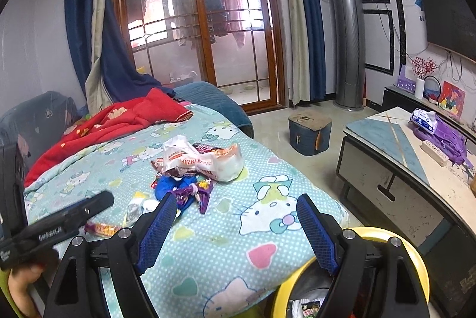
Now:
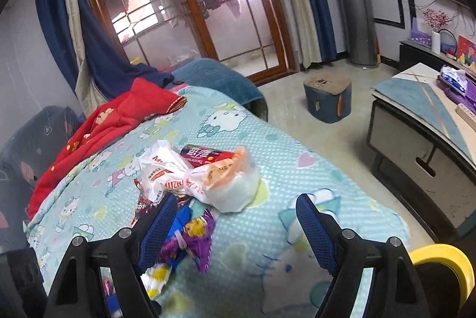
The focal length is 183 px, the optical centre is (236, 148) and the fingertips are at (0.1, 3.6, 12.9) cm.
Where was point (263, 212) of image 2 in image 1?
[244, 183]
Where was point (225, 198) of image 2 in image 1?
[223, 168]
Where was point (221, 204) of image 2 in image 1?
[220, 171]
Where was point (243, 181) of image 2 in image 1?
[234, 161]
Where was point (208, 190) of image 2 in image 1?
[214, 161]
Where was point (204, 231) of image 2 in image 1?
[207, 187]
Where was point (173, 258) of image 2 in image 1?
[184, 201]
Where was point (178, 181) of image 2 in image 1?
[192, 160]
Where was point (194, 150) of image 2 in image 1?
[201, 145]
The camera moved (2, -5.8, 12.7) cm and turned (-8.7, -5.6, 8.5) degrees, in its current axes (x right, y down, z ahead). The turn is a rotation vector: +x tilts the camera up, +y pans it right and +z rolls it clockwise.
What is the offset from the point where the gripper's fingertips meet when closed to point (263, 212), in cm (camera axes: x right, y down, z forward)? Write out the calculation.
Same point in image 1: (244, 183)
Lens distortion: small
Without the rotation = (244, 183) rotated by (8.7, 5.6, -8.5) degrees = (265, 152)
Parallax in y = 152 - 212 = -60 px
Pixels from centre = 152 - 148 = 4 px
Depth = (focal length * move down - pixels from centre * move ahead) / parallax = (183 * (-5.8) - 4 * 12.7) / (-60) = (-1061.4 - 50.8) / (-60) = -1112.2 / (-60) = 18.5 cm
Right of the camera ≈ 2.9 cm
Down from the camera ≈ 6.7 cm
Offset = (right, down, depth) - fingertips = (2.9, 6.7, 18.5) - (0.1, 3.6, 12.9) = (2.8, 3.1, 5.6) cm
Would closing now pinch that exact spot? no
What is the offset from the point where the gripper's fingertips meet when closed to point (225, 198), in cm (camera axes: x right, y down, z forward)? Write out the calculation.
Same point in image 1: (223, 168)
Lens distortion: small
Without the rotation = (223, 168) rotated by (8.7, 5.6, -8.5) degrees = (242, 141)
Parallax in y = 141 - 198 = -57 px
Pixels from centre = 141 - 148 = -7 px
Depth = (focal length * move down - pixels from centre * move ahead) / parallax = (183 * (-5.8) - (-7) * 12.7) / (-57) = (-1061.4 - (-88.9)) / (-57) = -972.5 / (-57) = 17.1 cm
Right of the camera = (x - centre x) * depth / focal length = (225 - 236) * 17.1 / 183 = -1.0 cm
Down from the camera = (y - centre y) * depth / focal length = (198 - 148) * 17.1 / 183 = 4.7 cm
Offset = (right, down, depth) - fingertips = (-1.0, 4.7, 17.1) - (0.1, 3.6, 12.9) = (-1.1, 1.1, 4.2) cm
Would closing now pinch that exact spot? no
